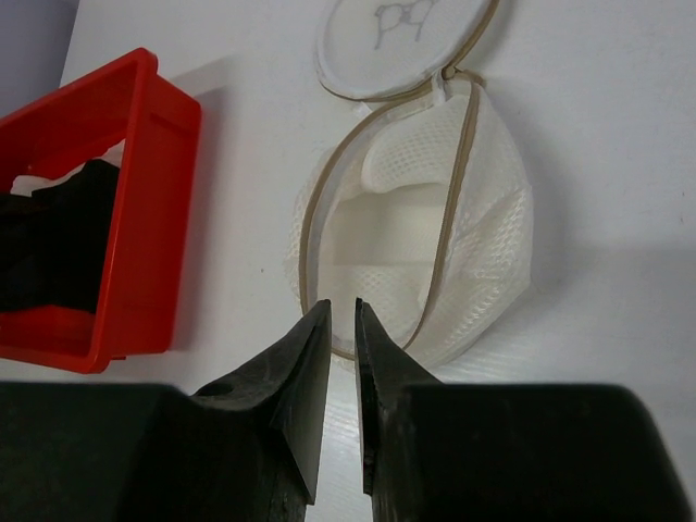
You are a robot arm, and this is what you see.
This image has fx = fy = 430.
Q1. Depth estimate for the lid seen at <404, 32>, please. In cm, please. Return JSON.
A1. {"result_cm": 33}

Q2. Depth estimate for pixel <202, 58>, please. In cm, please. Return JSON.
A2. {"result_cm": 47}

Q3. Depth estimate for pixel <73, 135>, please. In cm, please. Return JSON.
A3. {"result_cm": 55}

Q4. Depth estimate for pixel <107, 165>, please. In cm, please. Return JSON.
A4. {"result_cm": 47}

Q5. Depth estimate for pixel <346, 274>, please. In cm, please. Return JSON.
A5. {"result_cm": 27}

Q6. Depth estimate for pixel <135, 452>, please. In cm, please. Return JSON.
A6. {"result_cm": 3}

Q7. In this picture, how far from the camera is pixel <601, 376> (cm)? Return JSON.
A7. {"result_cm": 22}

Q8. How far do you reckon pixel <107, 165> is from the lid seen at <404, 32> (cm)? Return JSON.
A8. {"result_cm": 35}

